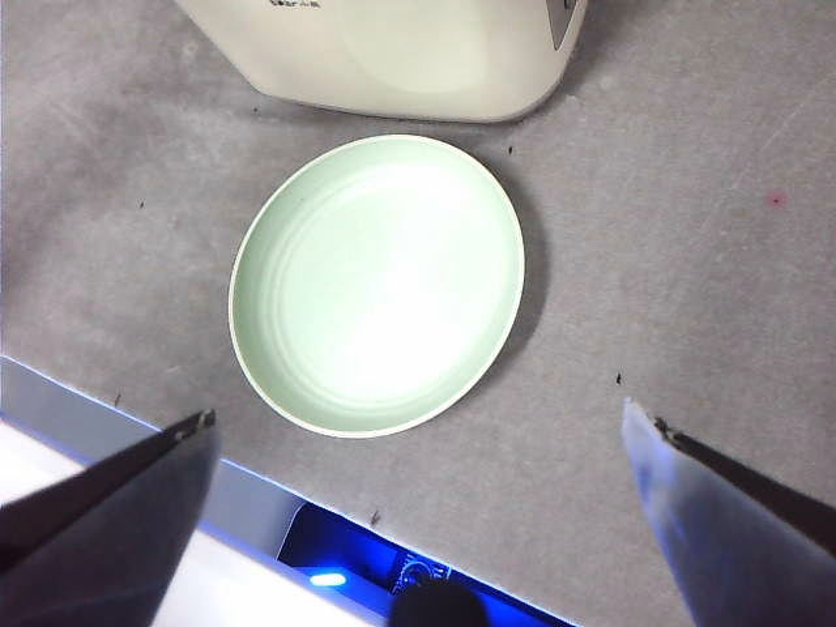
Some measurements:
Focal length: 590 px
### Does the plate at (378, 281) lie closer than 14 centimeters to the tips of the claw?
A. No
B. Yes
A

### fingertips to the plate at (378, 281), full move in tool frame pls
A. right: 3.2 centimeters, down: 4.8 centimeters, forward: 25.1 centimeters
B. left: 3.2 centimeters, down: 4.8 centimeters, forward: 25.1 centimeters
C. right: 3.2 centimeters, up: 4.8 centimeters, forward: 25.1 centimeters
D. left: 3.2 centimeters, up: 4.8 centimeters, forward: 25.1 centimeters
B

